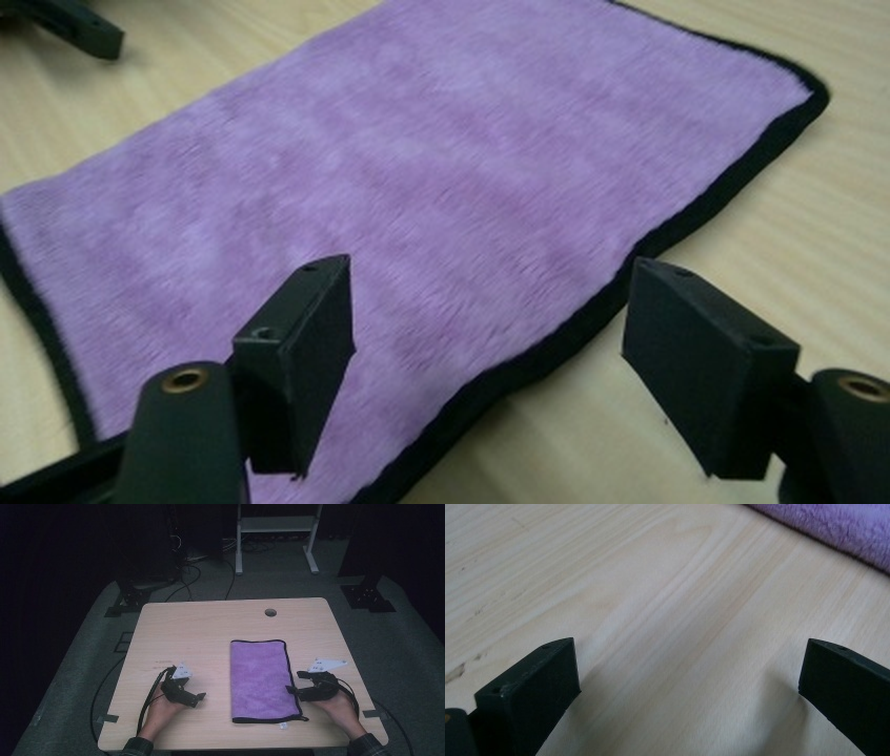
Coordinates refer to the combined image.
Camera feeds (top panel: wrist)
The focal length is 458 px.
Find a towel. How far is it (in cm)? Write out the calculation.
Position in the image: (441, 180)
Opposite edges: (71, 412), (773, 57)
Size in the image = √((773 - 71)² + (412 - 57)²) = 787 px
True size ≈ 30.4 cm
Depth = focal length · true size / size in the image = 458 · 30.4 / 787 = 17.7 cm
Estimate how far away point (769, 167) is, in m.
0.184
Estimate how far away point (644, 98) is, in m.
0.195
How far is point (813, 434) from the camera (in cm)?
5.9
